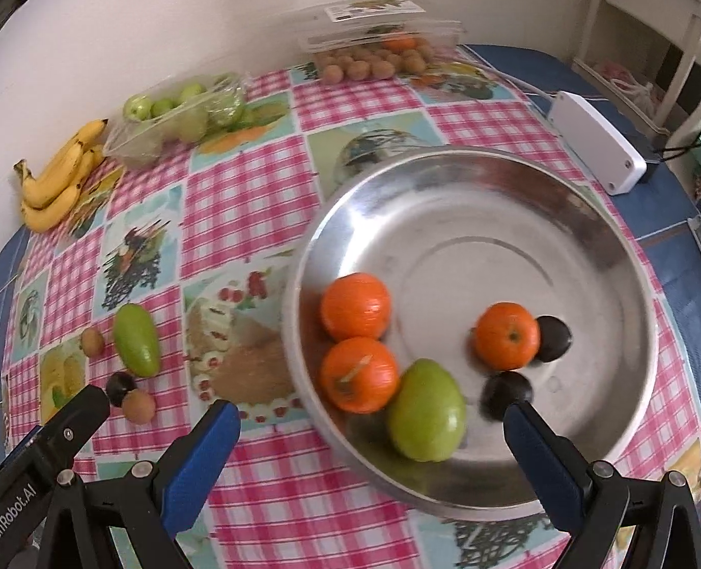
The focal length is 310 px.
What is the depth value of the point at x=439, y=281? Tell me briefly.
Maybe 19.1 cm.
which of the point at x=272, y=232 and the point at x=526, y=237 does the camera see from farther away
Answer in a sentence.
That would be the point at x=272, y=232.
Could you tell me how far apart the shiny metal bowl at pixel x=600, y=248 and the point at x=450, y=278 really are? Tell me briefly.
11.5 cm
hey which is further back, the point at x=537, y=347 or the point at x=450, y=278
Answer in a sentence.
The point at x=450, y=278 is more distant.
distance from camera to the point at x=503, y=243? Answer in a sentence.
It's 19.6 cm away.
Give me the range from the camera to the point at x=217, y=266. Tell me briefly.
21.8 cm or so.
